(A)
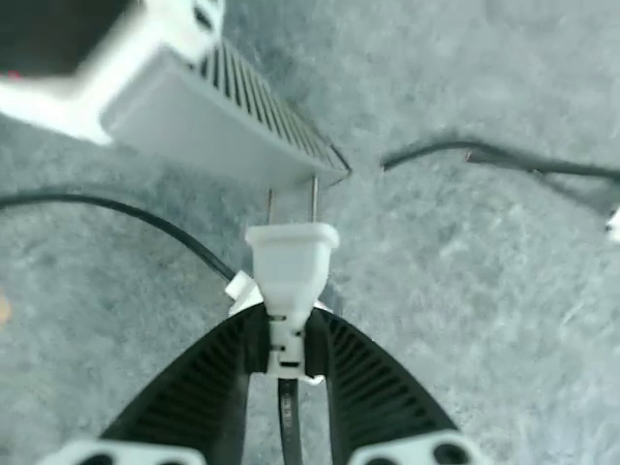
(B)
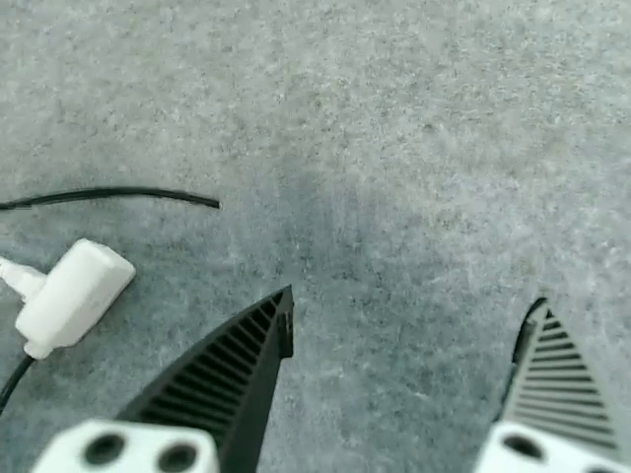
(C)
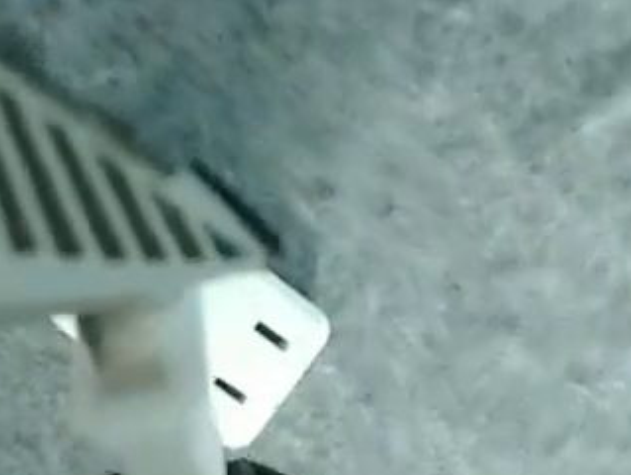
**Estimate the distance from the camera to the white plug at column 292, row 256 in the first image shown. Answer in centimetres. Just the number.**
11.2

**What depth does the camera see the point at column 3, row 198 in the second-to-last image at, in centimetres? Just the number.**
25.3

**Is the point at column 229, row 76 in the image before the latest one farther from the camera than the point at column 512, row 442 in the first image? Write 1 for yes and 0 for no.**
1

